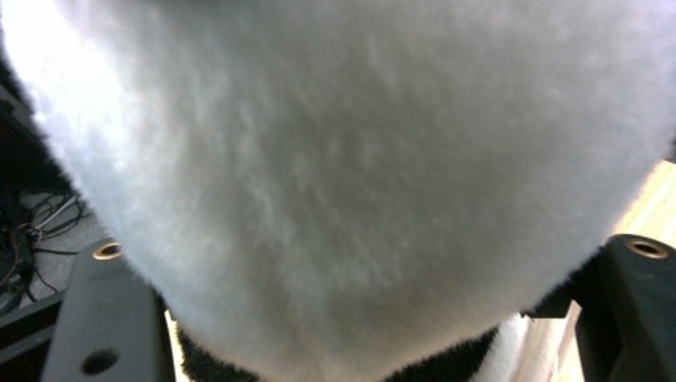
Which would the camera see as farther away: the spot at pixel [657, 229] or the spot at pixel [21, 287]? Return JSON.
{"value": "spot at pixel [21, 287]"}
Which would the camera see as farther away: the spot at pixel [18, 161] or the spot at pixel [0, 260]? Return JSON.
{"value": "spot at pixel [18, 161]"}
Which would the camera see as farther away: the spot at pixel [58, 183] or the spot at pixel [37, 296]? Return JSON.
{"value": "spot at pixel [58, 183]"}
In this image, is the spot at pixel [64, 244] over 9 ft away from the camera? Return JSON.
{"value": false}
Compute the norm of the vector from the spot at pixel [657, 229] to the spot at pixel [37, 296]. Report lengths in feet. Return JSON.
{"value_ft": 5.9}
